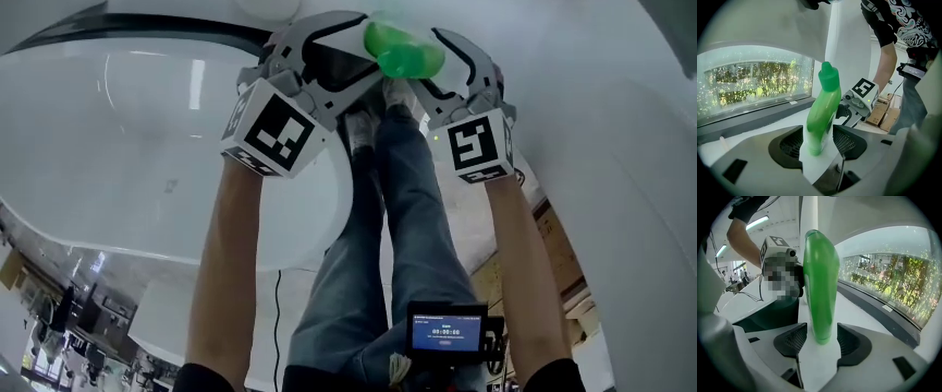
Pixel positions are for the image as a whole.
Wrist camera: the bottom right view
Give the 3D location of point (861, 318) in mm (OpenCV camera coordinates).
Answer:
(158, 89, 184)

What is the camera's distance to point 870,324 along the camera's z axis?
14.9cm

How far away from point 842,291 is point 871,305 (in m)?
0.207

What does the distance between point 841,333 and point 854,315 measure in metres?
0.152

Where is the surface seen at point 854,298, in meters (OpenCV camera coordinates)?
(0.177, 0.022, 0.275)

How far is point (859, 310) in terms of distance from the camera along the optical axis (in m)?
0.222

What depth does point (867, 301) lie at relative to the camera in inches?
8.11

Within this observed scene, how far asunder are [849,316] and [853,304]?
0.314 feet

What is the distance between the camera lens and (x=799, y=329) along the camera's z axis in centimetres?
8.4

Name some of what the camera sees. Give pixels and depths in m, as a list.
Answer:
- white bench (857, 311): 0.222 m

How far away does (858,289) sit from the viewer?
323 mm

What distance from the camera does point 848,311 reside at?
22.9cm

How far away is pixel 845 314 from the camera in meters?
0.214

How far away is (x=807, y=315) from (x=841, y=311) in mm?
142

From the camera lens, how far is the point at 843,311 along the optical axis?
233 millimetres
